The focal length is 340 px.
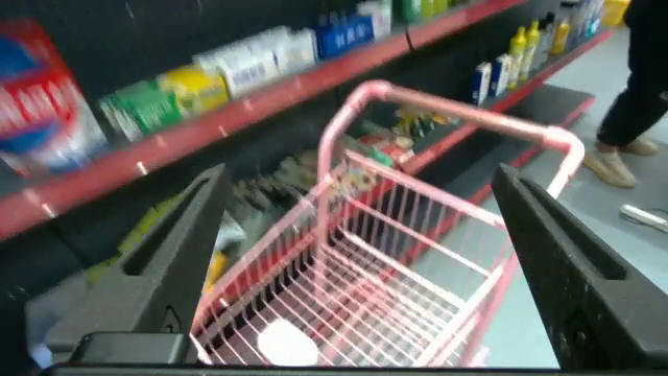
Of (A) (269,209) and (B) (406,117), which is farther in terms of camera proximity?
(B) (406,117)

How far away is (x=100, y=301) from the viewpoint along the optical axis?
73 millimetres

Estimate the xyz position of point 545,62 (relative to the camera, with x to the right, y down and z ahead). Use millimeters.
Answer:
(988, -588, 1536)

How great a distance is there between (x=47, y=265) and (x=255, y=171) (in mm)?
569

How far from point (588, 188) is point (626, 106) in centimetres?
40.3

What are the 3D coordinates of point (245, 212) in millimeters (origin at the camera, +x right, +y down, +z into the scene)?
(-227, 59, 948)

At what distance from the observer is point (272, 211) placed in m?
0.965

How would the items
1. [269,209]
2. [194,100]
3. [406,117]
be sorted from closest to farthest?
[194,100] < [269,209] < [406,117]

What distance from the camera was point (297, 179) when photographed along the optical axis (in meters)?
1.093

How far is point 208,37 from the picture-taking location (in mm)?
891

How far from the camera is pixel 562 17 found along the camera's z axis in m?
1.598

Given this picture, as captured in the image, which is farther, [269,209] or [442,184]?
[442,184]

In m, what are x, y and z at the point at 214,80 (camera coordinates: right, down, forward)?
(-0.215, -0.208, 0.648)

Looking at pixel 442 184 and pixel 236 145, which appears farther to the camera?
pixel 442 184

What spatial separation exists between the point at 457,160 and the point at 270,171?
2.828 feet

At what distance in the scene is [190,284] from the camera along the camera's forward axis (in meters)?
0.095

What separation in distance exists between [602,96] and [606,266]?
2.736 metres

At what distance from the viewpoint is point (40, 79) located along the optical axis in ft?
1.571

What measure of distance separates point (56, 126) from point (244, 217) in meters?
0.481

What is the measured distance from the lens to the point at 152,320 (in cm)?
7.5

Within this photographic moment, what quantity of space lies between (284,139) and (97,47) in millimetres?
530

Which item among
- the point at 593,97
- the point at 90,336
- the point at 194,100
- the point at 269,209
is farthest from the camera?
the point at 593,97

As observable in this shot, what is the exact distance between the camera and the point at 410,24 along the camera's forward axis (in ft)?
2.965
